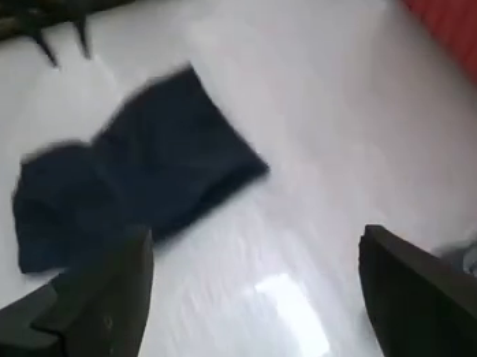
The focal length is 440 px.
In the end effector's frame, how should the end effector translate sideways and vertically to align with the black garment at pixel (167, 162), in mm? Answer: 71 mm left, 124 mm down
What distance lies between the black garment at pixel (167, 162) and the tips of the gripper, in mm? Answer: approximately 440 mm
